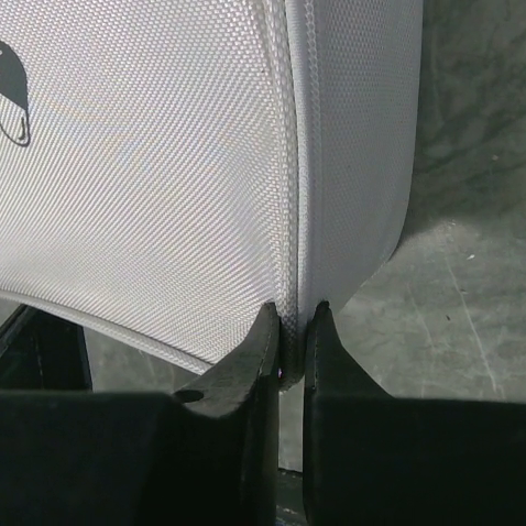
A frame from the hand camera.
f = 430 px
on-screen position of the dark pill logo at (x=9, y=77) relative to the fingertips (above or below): above
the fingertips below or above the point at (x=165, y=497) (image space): above
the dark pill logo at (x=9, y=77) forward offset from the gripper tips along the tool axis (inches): 2.8
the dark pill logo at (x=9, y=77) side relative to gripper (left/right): left
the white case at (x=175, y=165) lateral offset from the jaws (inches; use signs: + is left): 1.6
